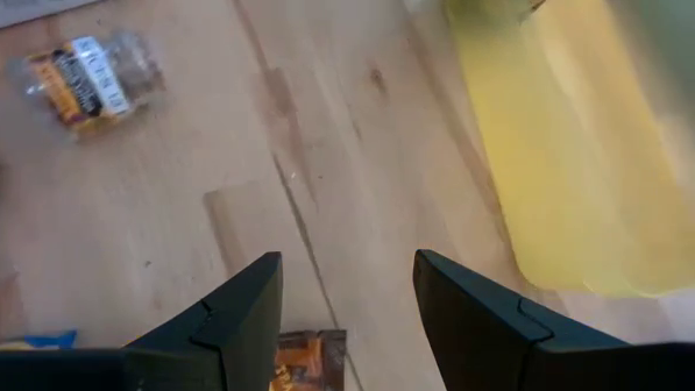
- Relative to the gripper's current aim, how far over and up or down is the small jar seen at (91,72), in centimetres?
- Left: 11.0 cm; up: 5.3 cm
- Relative to the gripper's current aim, how far over and up or down is the small brown packet seen at (302,375), in centimetres?
- Left: 1.9 cm; down: 8.3 cm
- What distance separates the small brown packet seen at (302,375) from the camera, in centimetres?
- Approximately 18.1 cm
